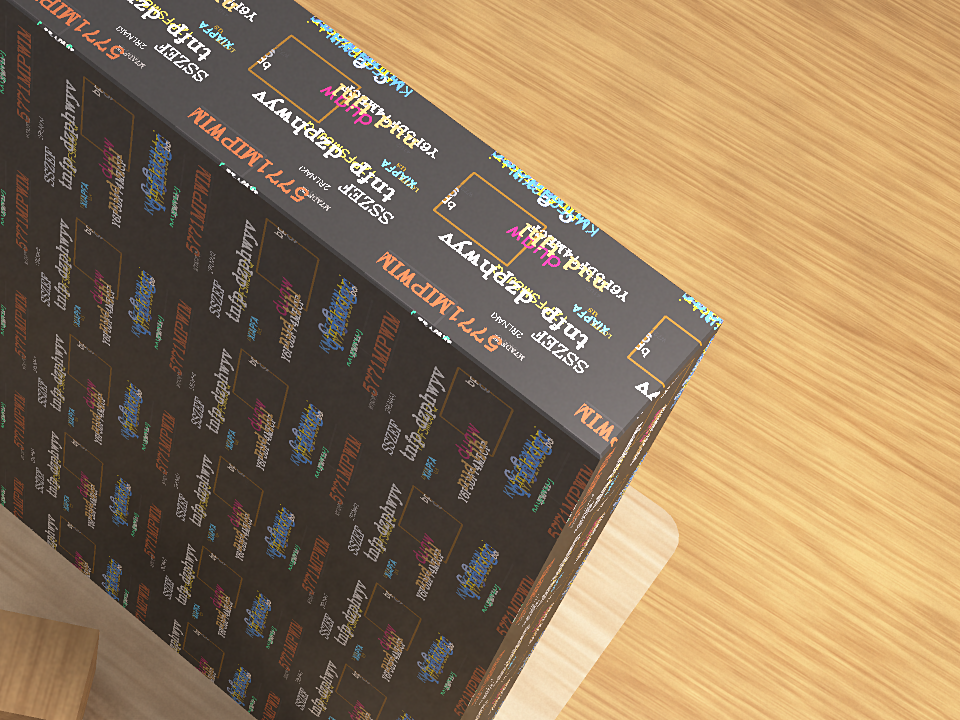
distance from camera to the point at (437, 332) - 19.1 inches
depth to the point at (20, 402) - 26.8 inches
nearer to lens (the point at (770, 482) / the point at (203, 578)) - The point at (203, 578)
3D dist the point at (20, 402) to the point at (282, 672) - 5.3 inches
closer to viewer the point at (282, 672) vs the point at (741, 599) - The point at (282, 672)
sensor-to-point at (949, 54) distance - 39.6 inches
